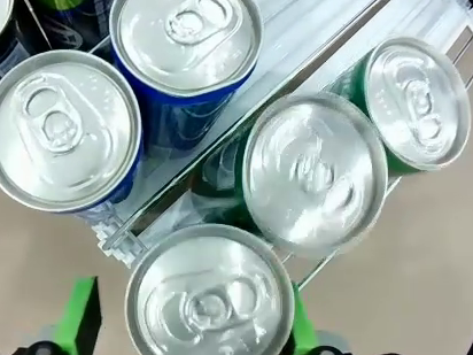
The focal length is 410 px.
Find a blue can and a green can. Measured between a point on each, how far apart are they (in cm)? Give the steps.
Blue can: pixel (60, 129), depth ≈ 12.5 cm
Green can: pixel (404, 85), depth ≈ 13.4 cm
Offset across the image ≈ 12.2 cm
Depth offset = 13.4 - 12.5 = 0.9 cm
Distance = √(offset across the image² + depth offset²) = √(12.2² + 0.9²) = 12.2 cm
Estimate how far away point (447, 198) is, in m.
0.280
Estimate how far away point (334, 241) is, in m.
0.129
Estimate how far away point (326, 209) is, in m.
0.128
